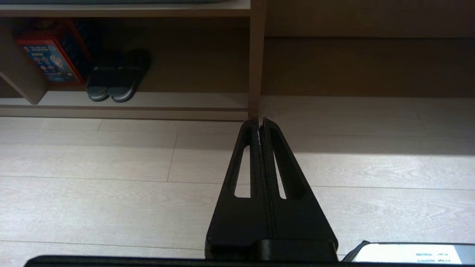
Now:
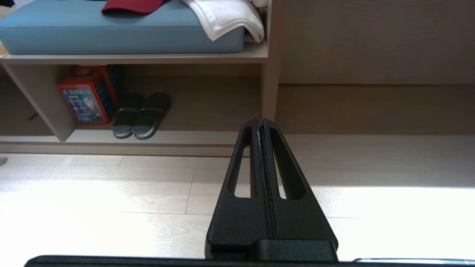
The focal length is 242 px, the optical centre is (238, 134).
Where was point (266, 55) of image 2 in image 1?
[248, 6]
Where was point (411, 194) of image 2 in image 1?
[403, 163]
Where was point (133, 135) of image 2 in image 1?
[110, 98]
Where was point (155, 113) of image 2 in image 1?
[133, 72]
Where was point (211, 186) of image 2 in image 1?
[195, 152]
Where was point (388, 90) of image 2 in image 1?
[394, 44]
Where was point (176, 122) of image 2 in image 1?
[157, 82]
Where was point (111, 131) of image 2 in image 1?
[86, 93]
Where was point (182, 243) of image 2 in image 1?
[163, 211]
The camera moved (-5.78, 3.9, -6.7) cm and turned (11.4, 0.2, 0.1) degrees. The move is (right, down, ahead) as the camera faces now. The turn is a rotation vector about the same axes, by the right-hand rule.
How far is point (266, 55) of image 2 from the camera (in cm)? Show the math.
Match in image 1: (248, 6)
Lens distortion: small
Corrected for the turn = (248, 6) rotated by (-11.4, -0.2, -0.1) degrees = (246, 62)
Parallax in x = 246 - 266 = -20 px
Pixels from centre = 246 - 238 = 8 px
Depth = (focal length * move right - pixels from centre * move ahead) / parallax = (242 * (-5.78) - 8 * (-6.7)) / (-20) = (-1398.76 - (-53.6)) / (-20) = -1345.16 / (-20) = 67.3 cm
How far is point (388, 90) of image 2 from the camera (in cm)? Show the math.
Match in image 1: (394, 44)
Lens distortion: small
Corrected for the turn = (394, 44) rotated by (-11.4, -0.2, -0.1) degrees = (385, 96)
Parallax in y = 96 - 90 = 6 px, too small to triangulate
Estimated depth: about 127.4 cm
